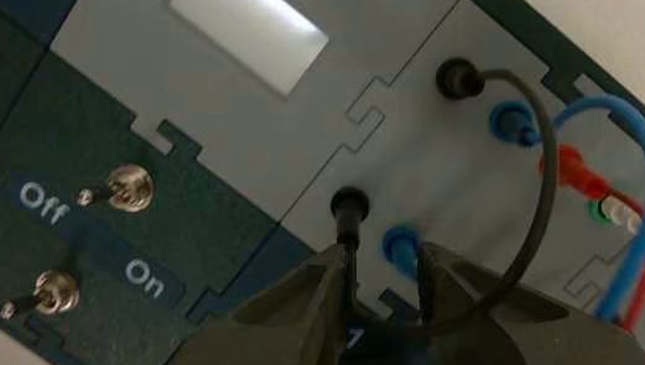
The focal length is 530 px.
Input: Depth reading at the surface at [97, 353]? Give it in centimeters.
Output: Roughly 21.4cm
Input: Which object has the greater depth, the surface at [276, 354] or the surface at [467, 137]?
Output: The surface at [467, 137]
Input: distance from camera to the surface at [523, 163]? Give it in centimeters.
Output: Roughly 17.5cm
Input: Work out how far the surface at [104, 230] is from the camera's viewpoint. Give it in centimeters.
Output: Roughly 19.9cm
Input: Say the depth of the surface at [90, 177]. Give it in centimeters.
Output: Roughly 19.4cm
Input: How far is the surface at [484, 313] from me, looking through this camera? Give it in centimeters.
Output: Roughly 9.1cm
